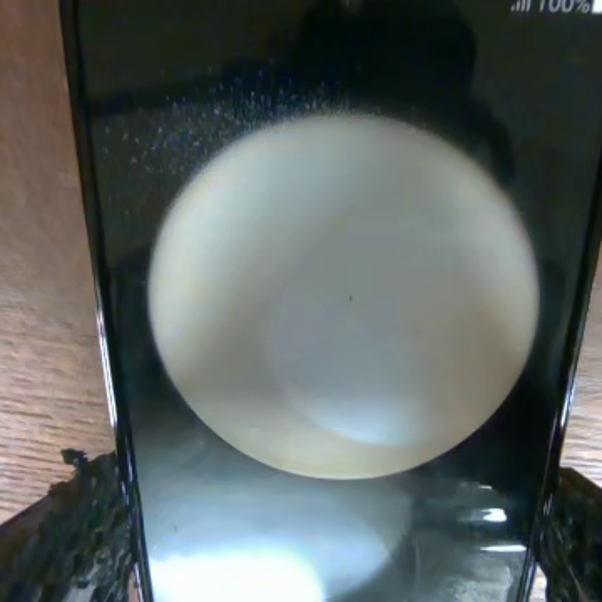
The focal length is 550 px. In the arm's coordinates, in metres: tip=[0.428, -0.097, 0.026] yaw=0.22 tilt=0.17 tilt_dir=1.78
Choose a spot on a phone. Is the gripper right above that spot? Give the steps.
Phone: at (346, 301)
Where the gripper would land: (341, 494)
Error right in the picture ≈ 0.000 m
Error up in the picture ≈ 0.038 m
Picture right, in the arm's axes = (cos(yaw), sin(yaw)) = (cos(0.22), sin(0.22)) = (0.976, 0.218)
Picture up, in the arm's axes = (-sin(yaw), cos(yaw)) = (-0.218, 0.976)
Move = error right * picture right + error up * picture up = 0.000 * (0.976, 0.218) + 0.038 * (-0.218, 0.976) = (-0.008, 0.037) m
Target = tip + move = (0.428, -0.097) + (-0.008, 0.037) = (0.420, -0.060) m
Length of the move = sqrt((-0.008)^2 + 0.037^2) = 0.038 m
Lined up (within 0.02 m)? 0.038 >= 0.02, so no
